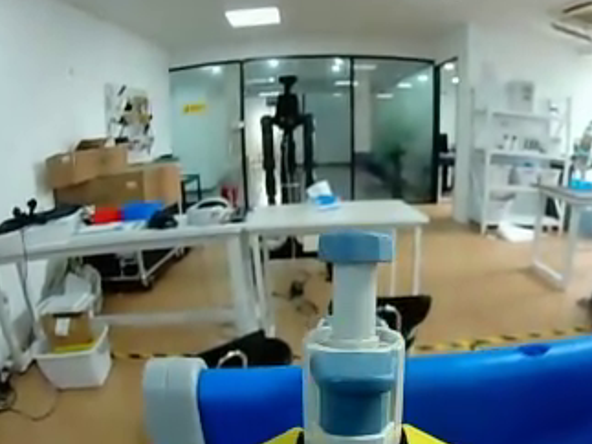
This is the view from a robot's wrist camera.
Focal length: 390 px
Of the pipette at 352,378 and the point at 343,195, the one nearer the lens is the pipette at 352,378.
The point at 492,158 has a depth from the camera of 4.0m.
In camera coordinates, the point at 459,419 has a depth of 0.1m.
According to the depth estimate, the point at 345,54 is 5.4m from the camera.
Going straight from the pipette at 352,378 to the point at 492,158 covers 4.5m.
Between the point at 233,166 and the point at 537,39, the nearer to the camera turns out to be the point at 537,39.
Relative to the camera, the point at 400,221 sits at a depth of 1.6m.
